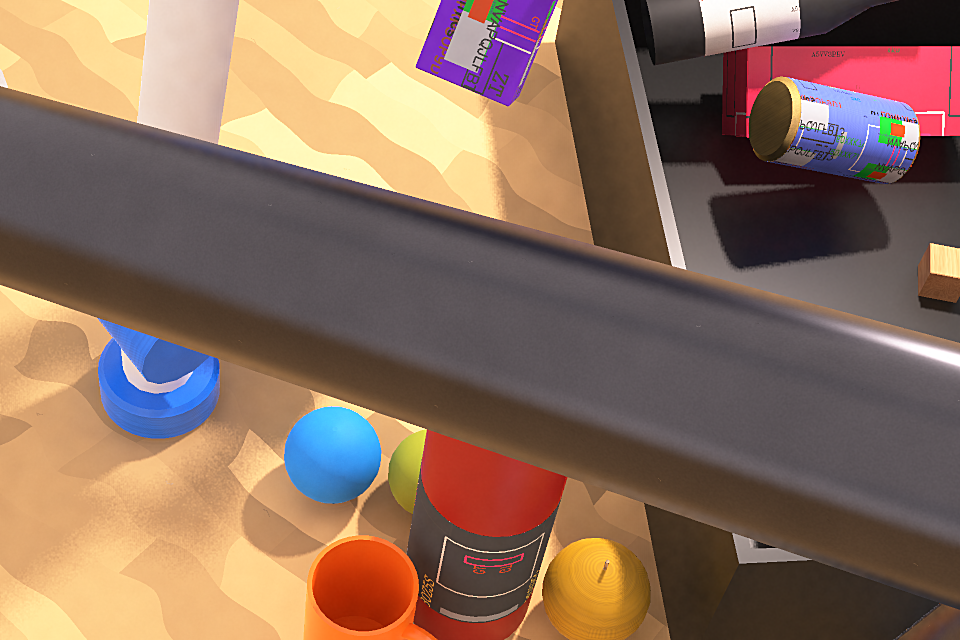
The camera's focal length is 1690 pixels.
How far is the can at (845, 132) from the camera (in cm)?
132.4
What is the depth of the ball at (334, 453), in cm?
114.4
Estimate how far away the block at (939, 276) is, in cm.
134.6
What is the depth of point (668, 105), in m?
1.437
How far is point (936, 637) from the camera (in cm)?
51.5
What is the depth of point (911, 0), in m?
1.466
